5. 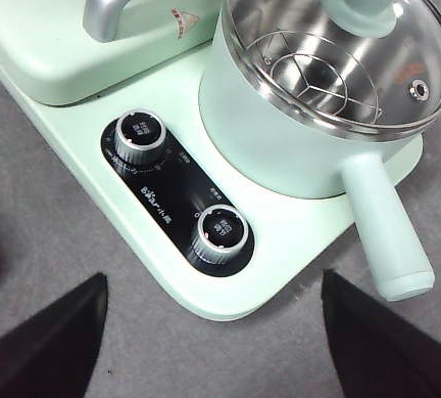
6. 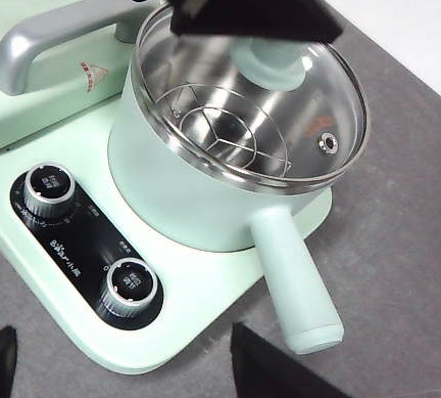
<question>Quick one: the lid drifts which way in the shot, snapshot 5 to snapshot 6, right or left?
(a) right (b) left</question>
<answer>(b)</answer>
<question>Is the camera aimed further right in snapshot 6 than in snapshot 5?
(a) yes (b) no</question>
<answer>(a)</answer>
